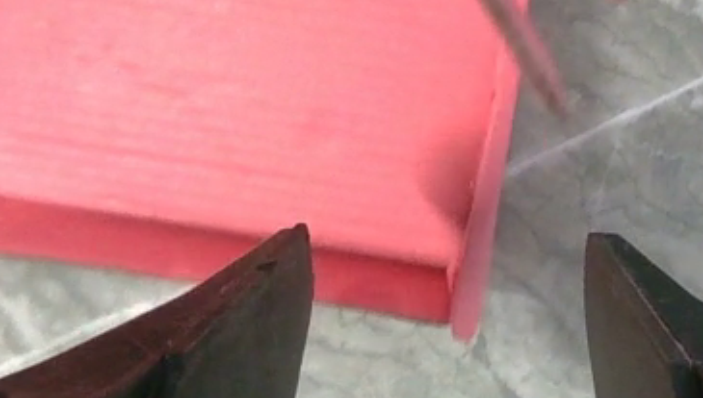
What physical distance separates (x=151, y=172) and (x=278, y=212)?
0.103 feet

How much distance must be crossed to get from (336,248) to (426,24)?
0.054 m

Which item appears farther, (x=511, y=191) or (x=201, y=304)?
(x=511, y=191)

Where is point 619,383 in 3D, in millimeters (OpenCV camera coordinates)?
(36, 25, 109)

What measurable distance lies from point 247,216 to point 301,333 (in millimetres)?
54

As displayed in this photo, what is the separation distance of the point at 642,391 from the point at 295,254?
0.221 feet

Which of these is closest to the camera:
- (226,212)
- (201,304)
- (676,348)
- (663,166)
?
(676,348)

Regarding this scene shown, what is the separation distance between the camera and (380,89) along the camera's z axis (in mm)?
183

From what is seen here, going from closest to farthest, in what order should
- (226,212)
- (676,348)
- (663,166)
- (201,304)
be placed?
(676,348) → (201,304) → (663,166) → (226,212)

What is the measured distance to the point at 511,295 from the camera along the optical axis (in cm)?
18.9

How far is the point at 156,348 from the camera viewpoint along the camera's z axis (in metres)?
0.097

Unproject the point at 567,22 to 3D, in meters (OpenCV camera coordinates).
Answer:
(0.045, -0.037, 0.169)

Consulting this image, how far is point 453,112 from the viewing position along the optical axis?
0.181m

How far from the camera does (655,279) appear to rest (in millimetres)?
110

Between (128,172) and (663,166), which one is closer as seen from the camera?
(663,166)

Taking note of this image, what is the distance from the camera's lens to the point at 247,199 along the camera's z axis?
19.8cm

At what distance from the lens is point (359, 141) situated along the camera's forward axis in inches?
7.40

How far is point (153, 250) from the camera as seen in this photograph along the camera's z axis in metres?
0.195

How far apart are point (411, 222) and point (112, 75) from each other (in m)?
0.075

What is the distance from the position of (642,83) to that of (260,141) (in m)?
0.086

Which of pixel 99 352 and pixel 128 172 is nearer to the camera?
pixel 99 352

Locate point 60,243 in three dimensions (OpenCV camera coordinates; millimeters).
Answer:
(-62, 9, 196)

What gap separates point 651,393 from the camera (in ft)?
0.291
